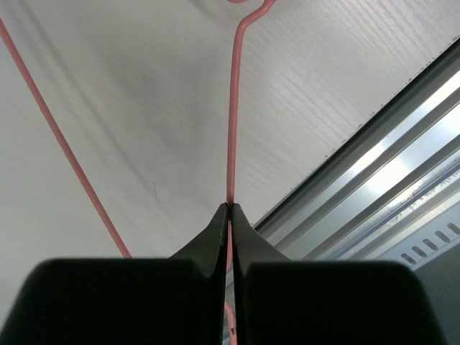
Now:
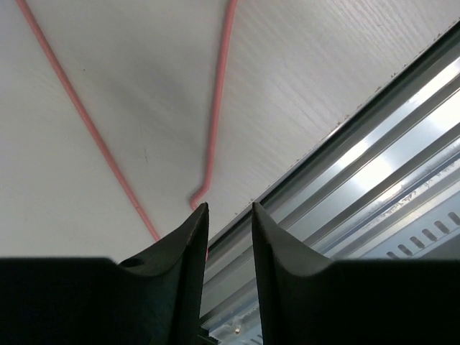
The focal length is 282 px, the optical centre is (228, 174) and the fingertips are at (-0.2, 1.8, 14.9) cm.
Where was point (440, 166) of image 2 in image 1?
[445, 174]
